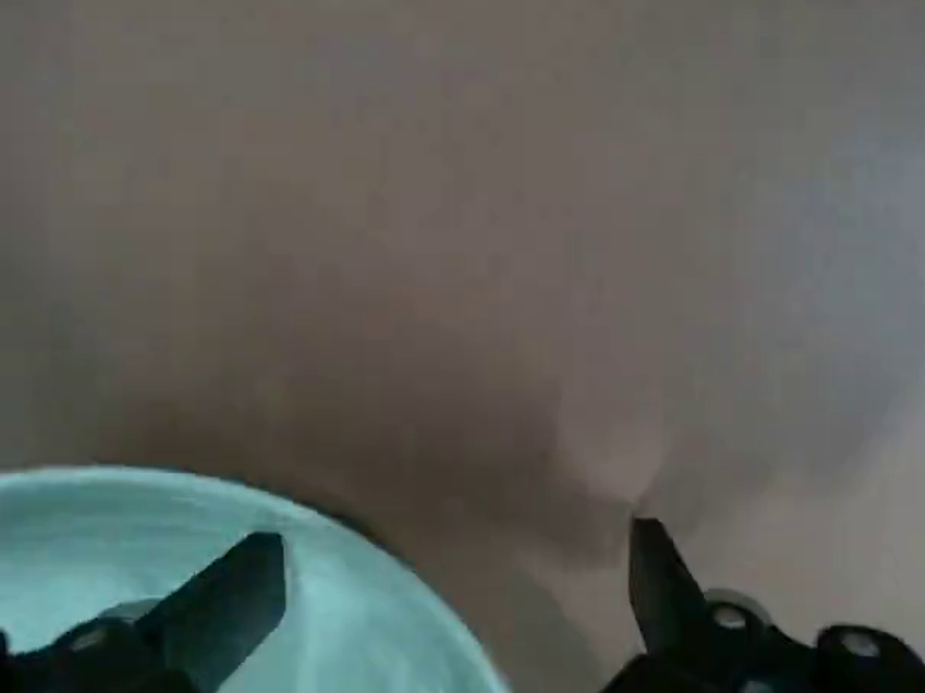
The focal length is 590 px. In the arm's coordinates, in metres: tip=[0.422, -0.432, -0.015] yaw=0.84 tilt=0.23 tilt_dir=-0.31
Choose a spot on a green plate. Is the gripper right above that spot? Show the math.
Green plate: at (359, 609)
Spot straight below the gripper: (459, 527)
Error right in the picture ≈ -0.026 m
Error up in the picture ≈ -0.014 m
Picture right, in the arm's axes = (cos(yaw), sin(yaw)) = (cos(0.84), sin(0.84)) = (0.667, 0.745)
Picture up, in the arm's axes = (-sin(yaw), cos(yaw)) = (-0.745, 0.667)
Move = error right * picture right + error up * picture up = -0.026 * (0.667, 0.745) + (-0.014) * (-0.745, 0.667) = (-0.007, -0.029) m
Goal = tip + move = (0.422, -0.432) + (-0.007, -0.029) = (0.415, -0.461) m
Length of the move = sqrt((-0.007)^2 + (-0.029)^2) = 0.030 m
Lined up (within 0.02 m)? 0.030 >= 0.02, so no
